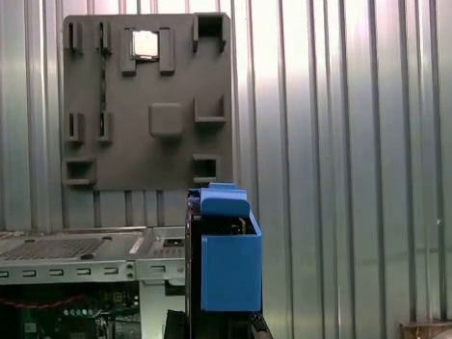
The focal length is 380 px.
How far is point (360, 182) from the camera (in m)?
0.480
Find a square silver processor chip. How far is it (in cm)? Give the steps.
Location: (145, 41)
Endpoints: (145, 31), (145, 59)
Apparent span = 59 - 31 = 28 px
Actual span ≈ 3.4 cm
Depth = focal length * actual span / apparent span = 380 * 3.4 / 28 = 46.1 cm
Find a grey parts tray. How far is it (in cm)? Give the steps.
Location: (125, 150)
Endpoints: (145, 15), (148, 188)
Apparent span = sqrt((148 - 145)^2 + (188 - 15)^2) = 173 px
Actual span ≈ 21.2 cm
Depth = focal length * actual span / apparent span = 380 * 21.2 / 173 = 46.6 cm
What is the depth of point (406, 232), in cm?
48.1
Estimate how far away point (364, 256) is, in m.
0.480
